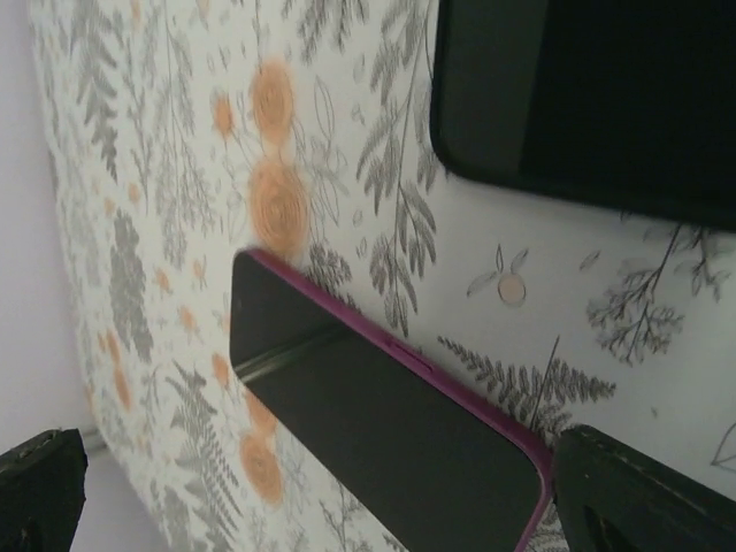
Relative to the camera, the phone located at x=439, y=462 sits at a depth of 15.4 cm.
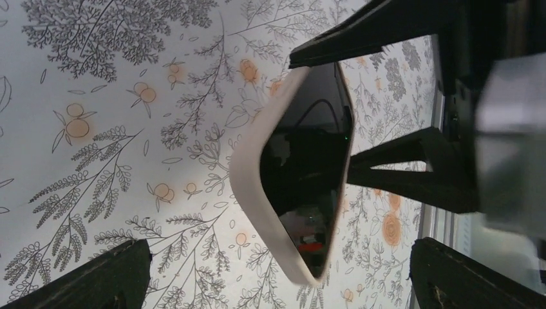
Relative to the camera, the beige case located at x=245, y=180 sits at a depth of 10.9 cm.
